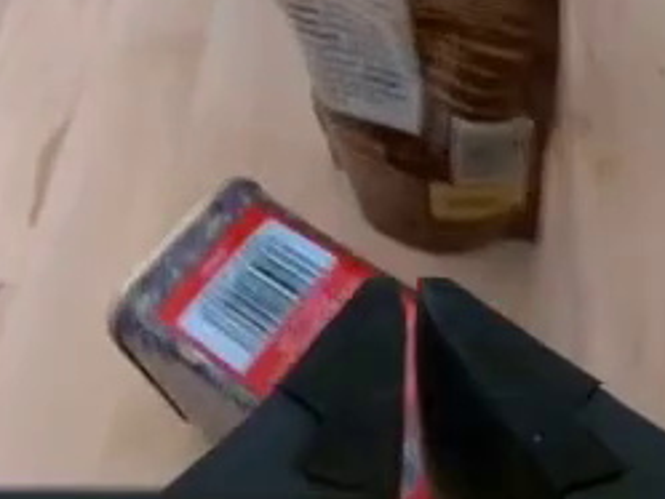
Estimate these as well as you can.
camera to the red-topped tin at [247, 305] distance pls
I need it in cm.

17.7 cm.

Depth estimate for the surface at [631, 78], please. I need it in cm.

27.1 cm.

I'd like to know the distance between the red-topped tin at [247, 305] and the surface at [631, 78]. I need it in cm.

16.0 cm.

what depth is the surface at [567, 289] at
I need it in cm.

23.8 cm.

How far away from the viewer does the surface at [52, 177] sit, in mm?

290 mm.

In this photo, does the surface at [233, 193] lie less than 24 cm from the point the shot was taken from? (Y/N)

Y.

